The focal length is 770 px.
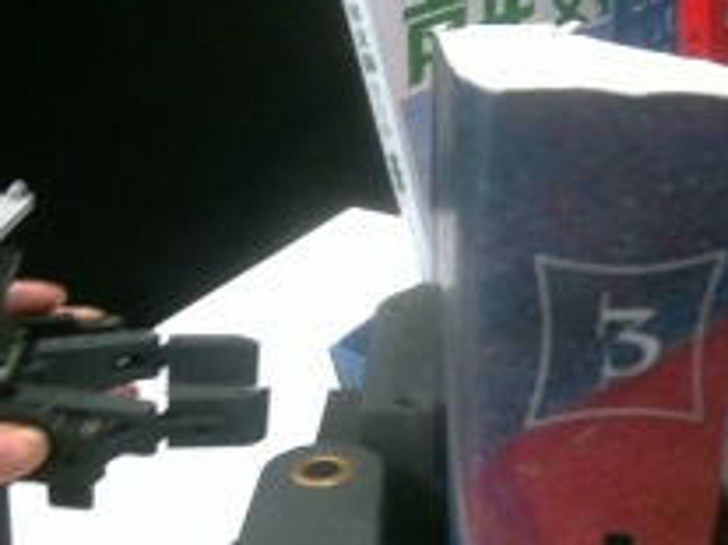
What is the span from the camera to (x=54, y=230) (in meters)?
1.381

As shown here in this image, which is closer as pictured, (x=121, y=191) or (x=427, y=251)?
(x=427, y=251)

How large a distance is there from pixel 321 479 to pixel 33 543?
1.468ft

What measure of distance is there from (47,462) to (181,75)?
131.4cm

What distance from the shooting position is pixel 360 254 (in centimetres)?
67.8

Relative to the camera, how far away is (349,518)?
0.211ft

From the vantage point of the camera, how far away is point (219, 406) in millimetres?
296

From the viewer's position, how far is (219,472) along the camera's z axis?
1.536 ft

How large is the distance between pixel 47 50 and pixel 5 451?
119.9 centimetres

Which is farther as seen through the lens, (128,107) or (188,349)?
(128,107)

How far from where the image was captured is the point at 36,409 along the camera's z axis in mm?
272

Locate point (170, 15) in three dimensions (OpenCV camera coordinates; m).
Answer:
(-0.349, -0.468, 1.447)

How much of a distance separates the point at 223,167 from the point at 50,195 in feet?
1.147

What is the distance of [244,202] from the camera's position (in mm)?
1650

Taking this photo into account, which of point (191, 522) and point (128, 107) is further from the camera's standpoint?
point (128, 107)

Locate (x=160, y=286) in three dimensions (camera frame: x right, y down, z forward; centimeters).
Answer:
(-39.8, 3.0, 155.4)

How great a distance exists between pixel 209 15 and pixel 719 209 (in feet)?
5.123

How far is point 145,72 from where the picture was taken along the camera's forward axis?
143.7 cm

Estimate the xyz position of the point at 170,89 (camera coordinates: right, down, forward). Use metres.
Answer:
(-0.357, -0.341, 1.477)

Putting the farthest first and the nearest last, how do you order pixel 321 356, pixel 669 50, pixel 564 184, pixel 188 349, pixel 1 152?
1. pixel 1 152
2. pixel 321 356
3. pixel 669 50
4. pixel 188 349
5. pixel 564 184

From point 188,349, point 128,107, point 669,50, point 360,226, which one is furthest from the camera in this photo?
point 128,107

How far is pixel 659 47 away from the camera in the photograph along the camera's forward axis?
0.385m
